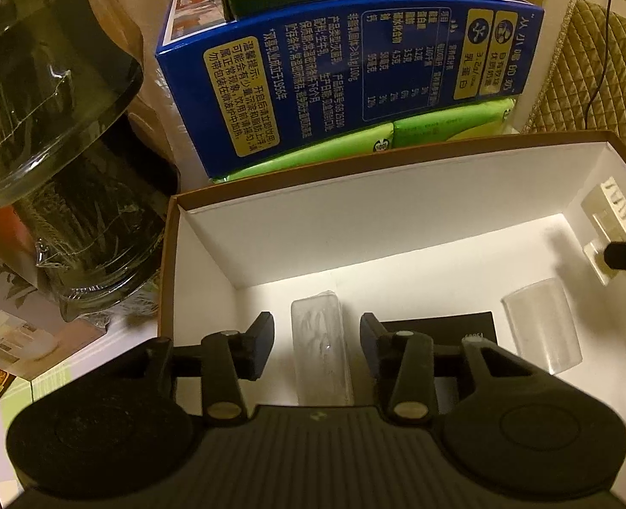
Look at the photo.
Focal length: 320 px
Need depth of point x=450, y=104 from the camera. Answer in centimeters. 20.5
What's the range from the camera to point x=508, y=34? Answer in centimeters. 15.9
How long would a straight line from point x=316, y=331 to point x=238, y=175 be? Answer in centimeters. 10.8
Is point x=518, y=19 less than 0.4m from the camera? yep
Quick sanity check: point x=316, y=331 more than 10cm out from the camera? yep
